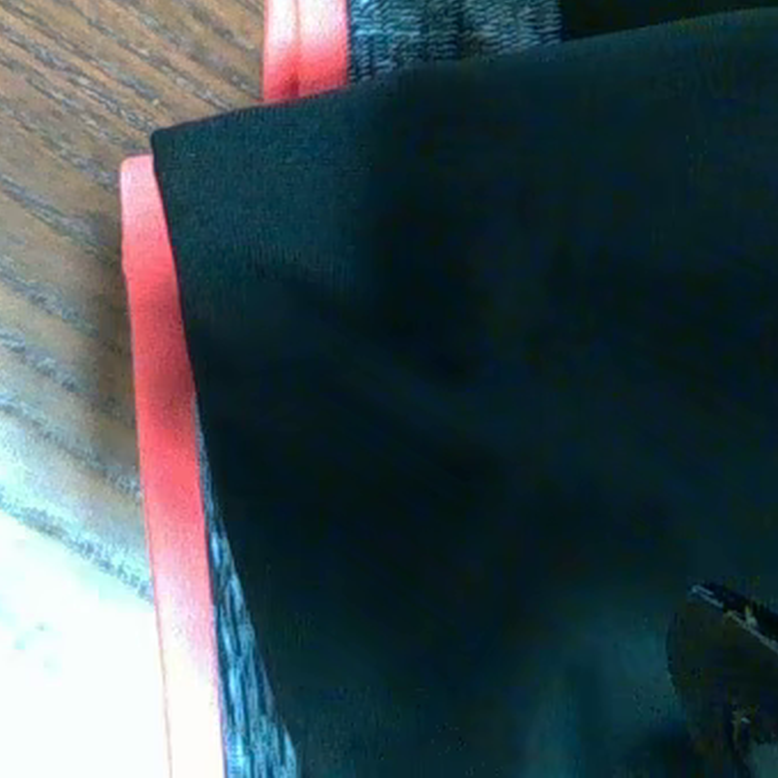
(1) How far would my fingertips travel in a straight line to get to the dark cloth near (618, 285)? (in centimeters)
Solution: approx. 8.3 cm
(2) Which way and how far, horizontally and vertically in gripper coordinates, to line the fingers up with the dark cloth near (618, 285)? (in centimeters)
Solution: 5.4 cm to the right; 2.6 cm up
